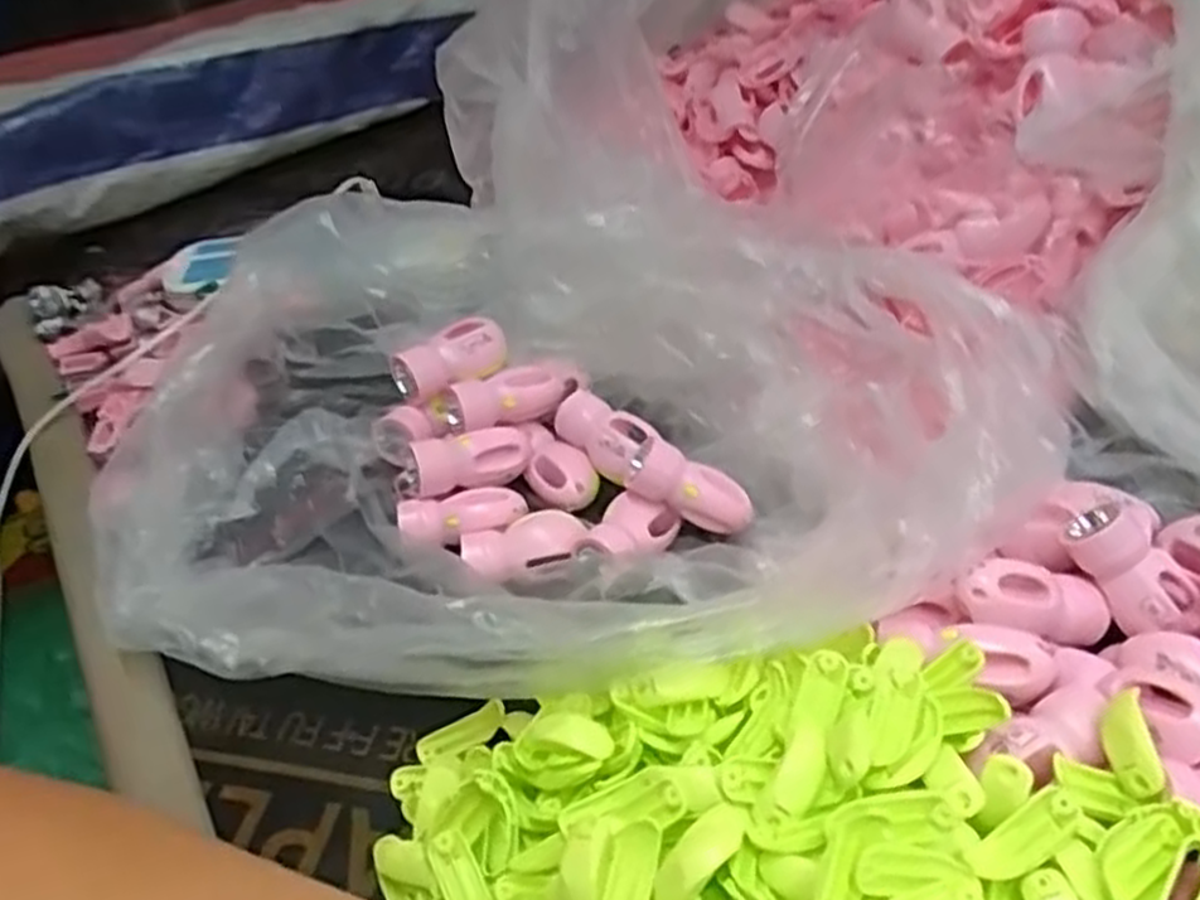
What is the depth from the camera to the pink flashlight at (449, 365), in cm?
52.6
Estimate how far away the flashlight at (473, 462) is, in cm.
50.1
